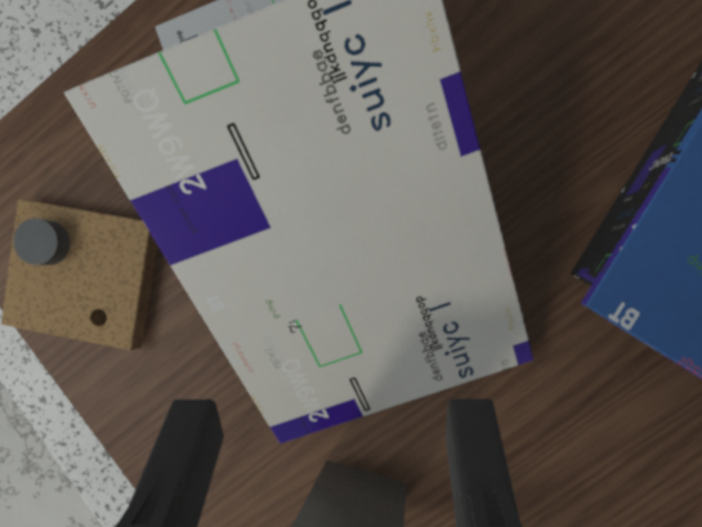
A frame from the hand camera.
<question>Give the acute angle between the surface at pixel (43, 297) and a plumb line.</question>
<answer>90°</answer>
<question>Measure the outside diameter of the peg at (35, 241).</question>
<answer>2.2 centimetres</answer>
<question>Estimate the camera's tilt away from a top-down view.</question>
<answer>7°</answer>
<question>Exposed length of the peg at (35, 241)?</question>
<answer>1.0 centimetres</answer>
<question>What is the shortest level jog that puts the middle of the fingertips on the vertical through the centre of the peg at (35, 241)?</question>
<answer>16.8 centimetres</answer>
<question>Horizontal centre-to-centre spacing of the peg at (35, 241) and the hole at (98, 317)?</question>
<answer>4.4 centimetres</answer>
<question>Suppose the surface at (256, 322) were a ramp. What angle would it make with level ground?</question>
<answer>30°</answer>
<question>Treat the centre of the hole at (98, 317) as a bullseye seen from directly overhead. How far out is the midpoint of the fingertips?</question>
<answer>13.8 centimetres</answer>
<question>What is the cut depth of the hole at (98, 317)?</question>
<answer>0.8 centimetres</answer>
